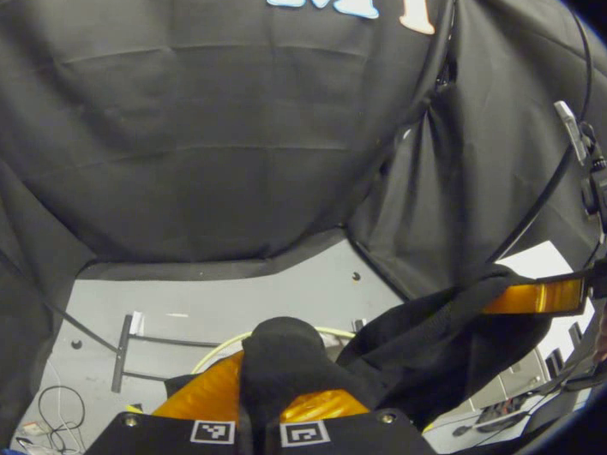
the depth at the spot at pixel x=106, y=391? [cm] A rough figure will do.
Looks like 31 cm.
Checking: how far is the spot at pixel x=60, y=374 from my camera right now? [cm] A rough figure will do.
Looks like 29 cm.
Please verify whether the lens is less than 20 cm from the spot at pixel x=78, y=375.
nope
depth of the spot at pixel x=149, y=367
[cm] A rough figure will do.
38 cm from the camera.
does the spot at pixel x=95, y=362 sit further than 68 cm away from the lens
nope
